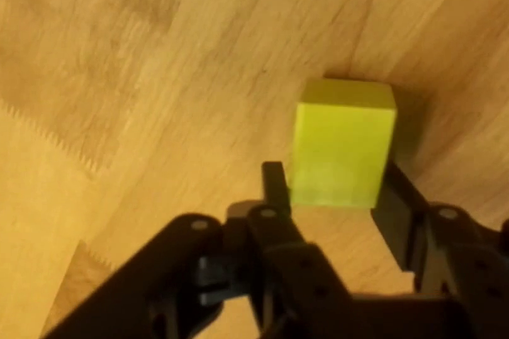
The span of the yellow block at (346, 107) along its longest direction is 42 mm.
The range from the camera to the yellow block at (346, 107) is 133 mm.
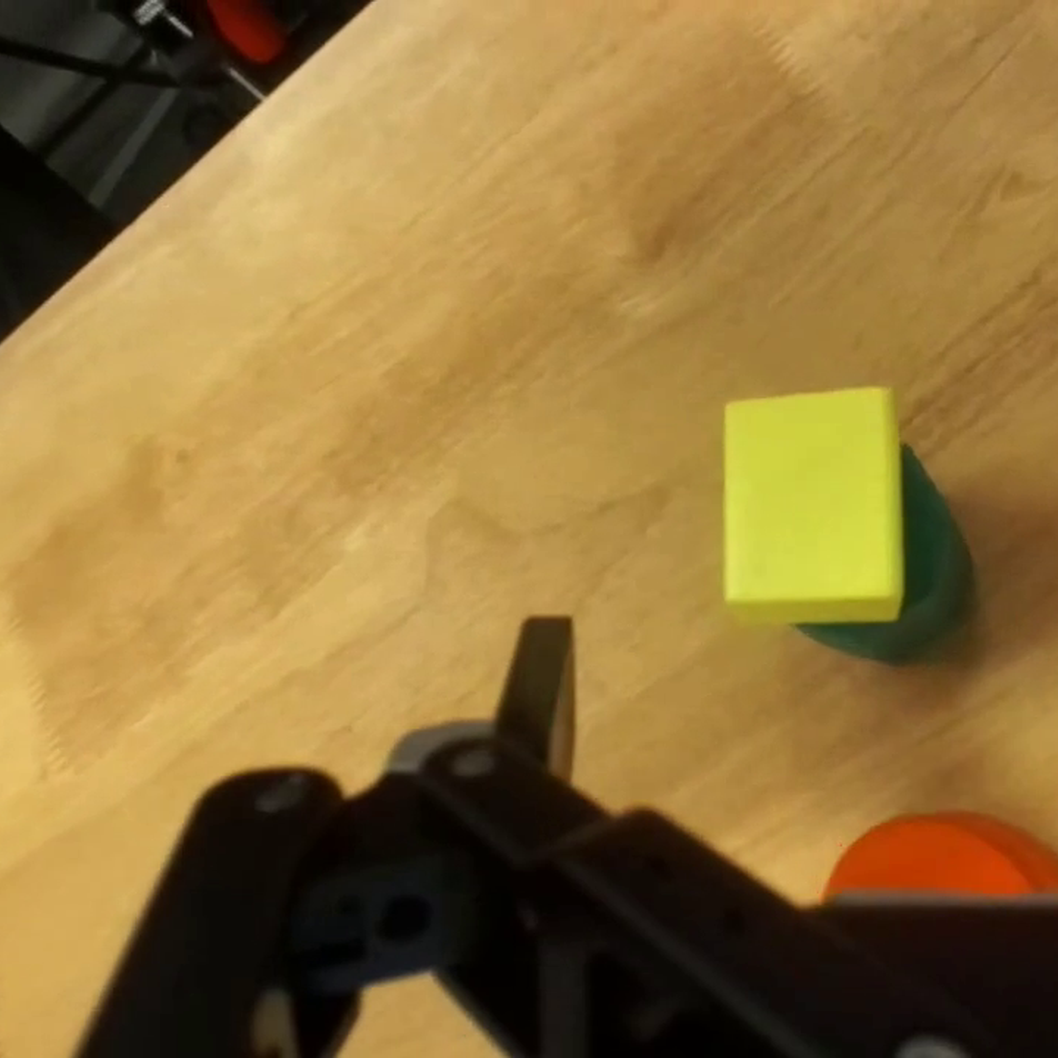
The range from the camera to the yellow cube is 172 mm.
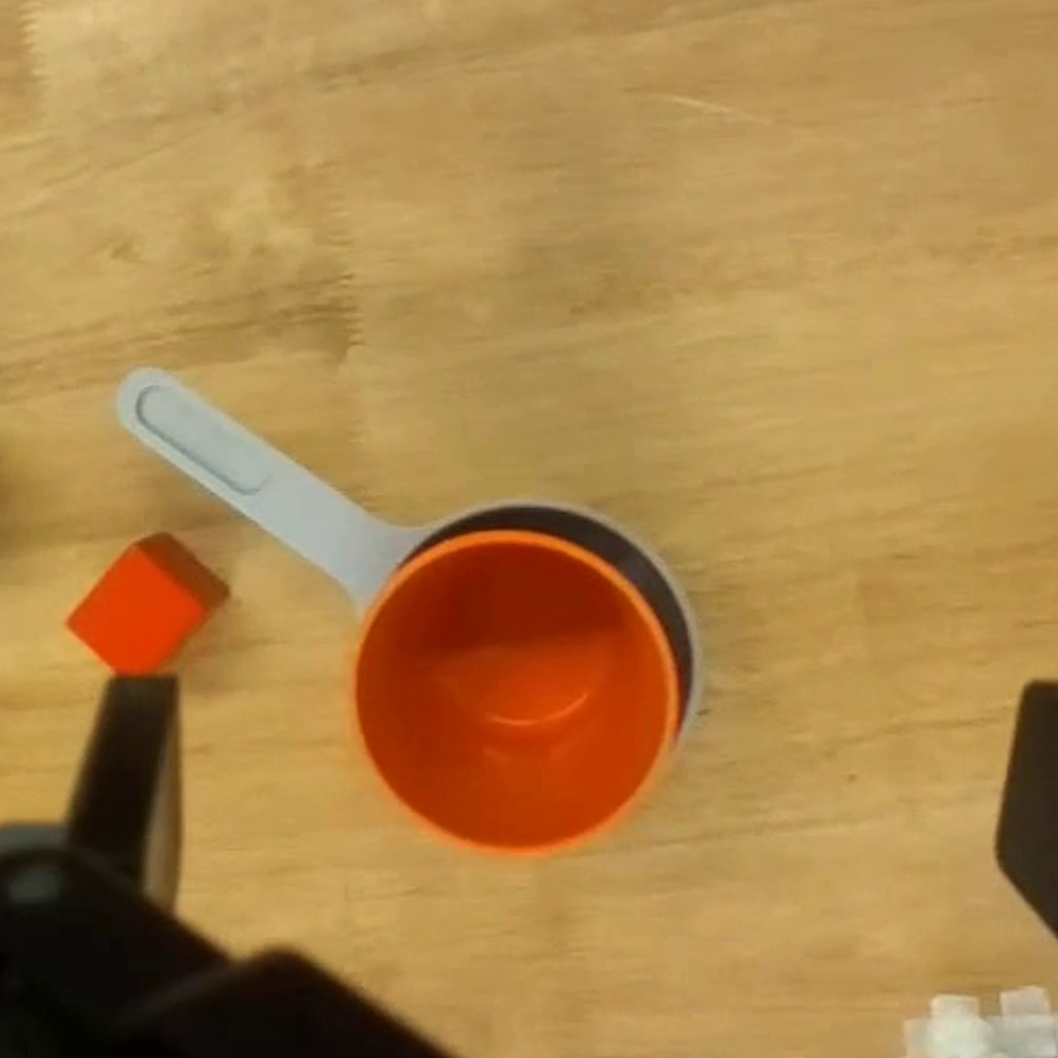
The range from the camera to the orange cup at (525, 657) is 446 mm.
